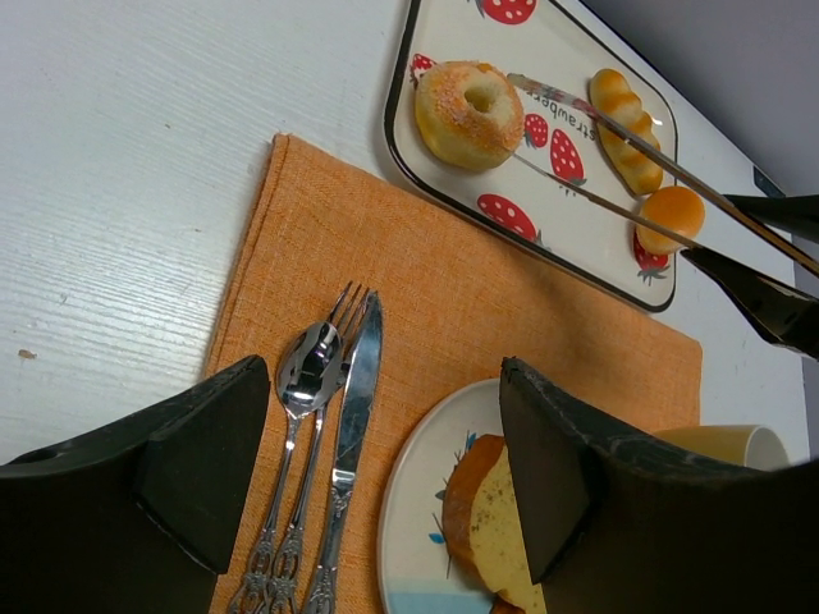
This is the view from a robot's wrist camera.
Input: How much left-right adjustment before the fingers are lined up with the cutlery at (365, 357)?
Output: From here, 1.7 cm left.
Input: How much left-right adjustment before the fingers are lined up with the round bun at (467, 105)?
Output: From here, 5.2 cm right.
Input: How much left-right adjustment before the fingers are lined up with the strawberry-print tray at (530, 37)?
Output: From here, 12.6 cm right.
